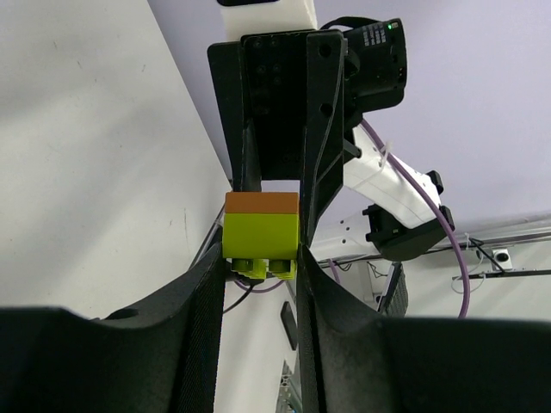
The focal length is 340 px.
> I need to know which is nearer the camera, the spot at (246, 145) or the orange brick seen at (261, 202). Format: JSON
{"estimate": "orange brick seen at (261, 202)"}
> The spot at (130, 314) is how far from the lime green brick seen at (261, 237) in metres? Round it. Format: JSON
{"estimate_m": 0.07}
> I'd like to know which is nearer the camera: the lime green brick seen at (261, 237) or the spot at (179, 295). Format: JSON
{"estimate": "spot at (179, 295)"}
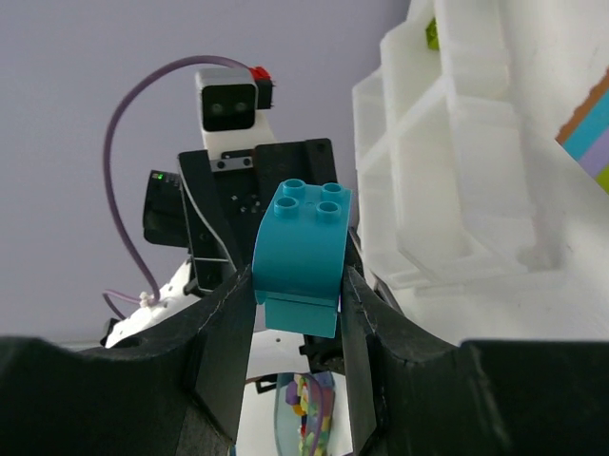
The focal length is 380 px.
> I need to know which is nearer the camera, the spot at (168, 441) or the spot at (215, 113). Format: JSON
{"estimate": "spot at (168, 441)"}
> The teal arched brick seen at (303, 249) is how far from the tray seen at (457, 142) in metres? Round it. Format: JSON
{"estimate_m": 0.25}
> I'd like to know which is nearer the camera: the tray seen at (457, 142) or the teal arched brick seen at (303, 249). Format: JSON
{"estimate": "teal arched brick"}
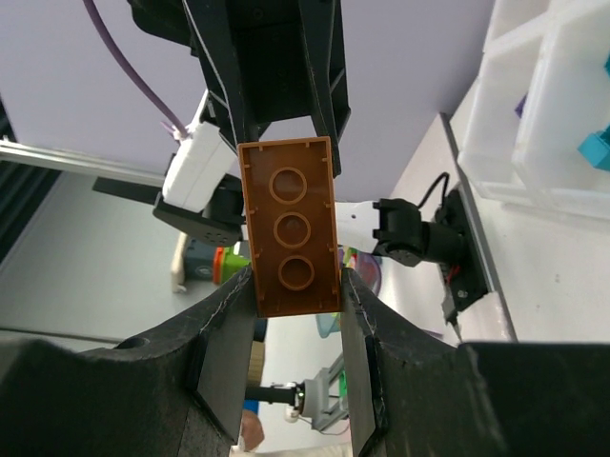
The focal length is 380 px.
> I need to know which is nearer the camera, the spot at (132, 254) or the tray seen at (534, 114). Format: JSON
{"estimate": "tray seen at (534, 114)"}
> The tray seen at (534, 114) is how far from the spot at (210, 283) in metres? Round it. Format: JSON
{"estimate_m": 2.66}
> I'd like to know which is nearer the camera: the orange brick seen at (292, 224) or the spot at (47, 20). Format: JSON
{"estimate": "orange brick seen at (292, 224)"}
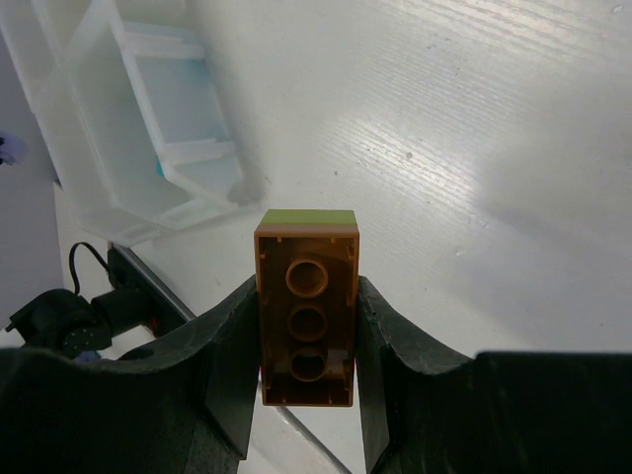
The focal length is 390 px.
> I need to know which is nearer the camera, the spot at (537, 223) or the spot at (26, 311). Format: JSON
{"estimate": "spot at (537, 223)"}
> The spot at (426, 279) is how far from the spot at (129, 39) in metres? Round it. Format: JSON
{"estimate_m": 0.29}
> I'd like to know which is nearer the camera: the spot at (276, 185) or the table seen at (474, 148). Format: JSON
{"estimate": "table seen at (474, 148)"}
